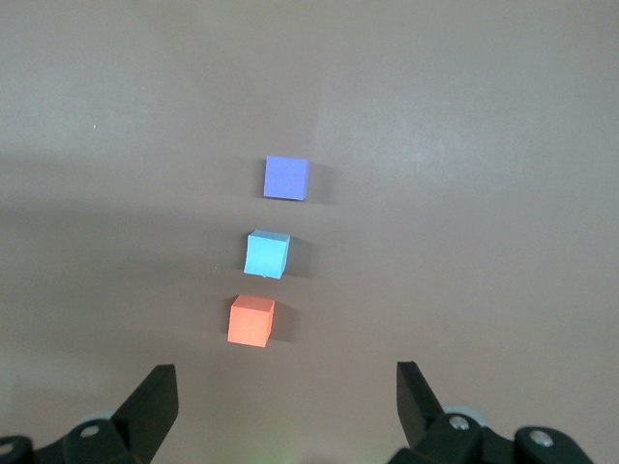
Can you tell how far the surface at (48,307) is from the camera?
Answer: Roughly 0.684 m from the viewpoint.
Camera-to-surface at (561,351) range?
Answer: 0.628 m, roughly.
I'd like the distance from the camera to the surface at (105,152).
Answer: 0.631 m, roughly.
What's the camera's distance to the surface at (295,291)?
Answer: About 0.646 m from the camera.
How long would a straight line from the surface at (48,307) to the surface at (295,291) be?
Answer: Roughly 0.460 m.
